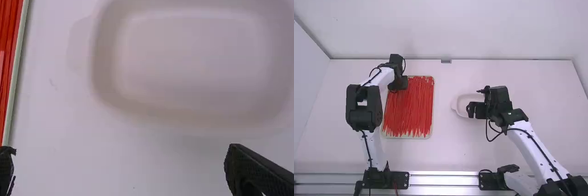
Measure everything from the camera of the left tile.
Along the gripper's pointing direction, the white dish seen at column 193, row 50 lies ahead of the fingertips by 15.3 cm.
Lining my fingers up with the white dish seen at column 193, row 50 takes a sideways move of 7.6 cm right.
